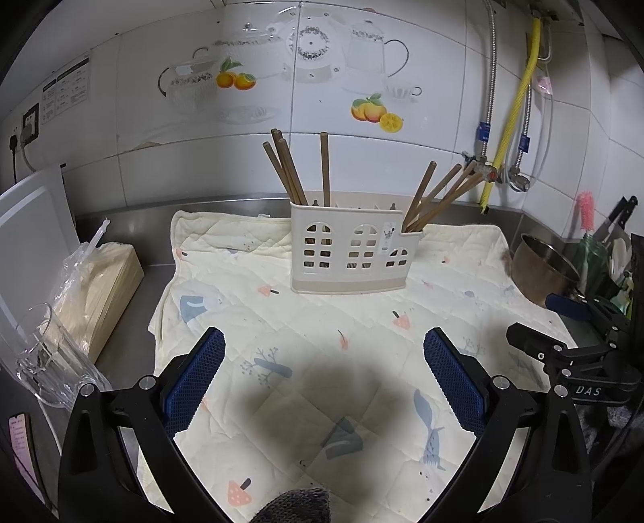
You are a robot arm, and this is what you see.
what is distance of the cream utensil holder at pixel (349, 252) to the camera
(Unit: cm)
34.3
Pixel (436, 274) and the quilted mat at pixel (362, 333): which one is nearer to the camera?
quilted mat at pixel (362, 333)
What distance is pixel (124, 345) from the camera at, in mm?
253
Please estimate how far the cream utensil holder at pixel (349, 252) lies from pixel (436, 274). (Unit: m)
0.212
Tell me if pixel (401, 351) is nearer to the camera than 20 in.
Yes.
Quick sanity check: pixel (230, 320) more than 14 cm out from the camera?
Yes.
